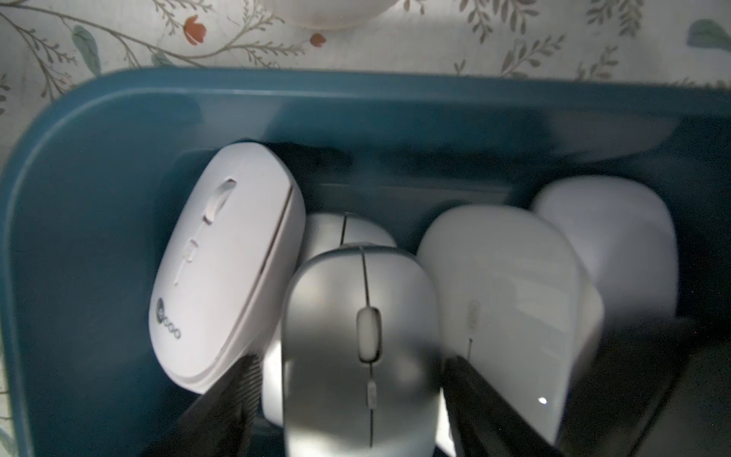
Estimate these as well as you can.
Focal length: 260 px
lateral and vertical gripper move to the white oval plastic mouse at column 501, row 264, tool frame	Right: 5 cm and up: 4 cm
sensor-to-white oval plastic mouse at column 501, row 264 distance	9 cm
